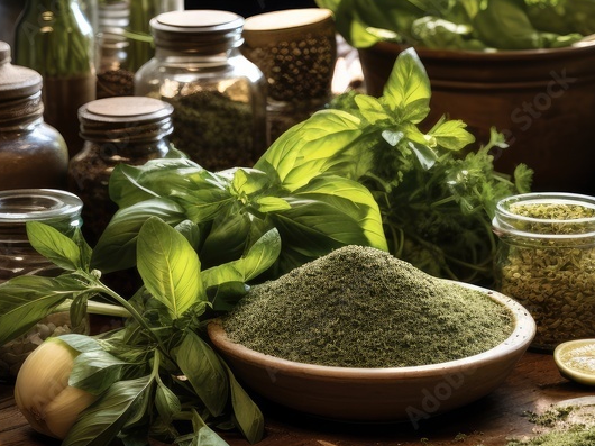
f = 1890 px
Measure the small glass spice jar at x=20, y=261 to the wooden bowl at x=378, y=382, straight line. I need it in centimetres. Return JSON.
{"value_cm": 27}
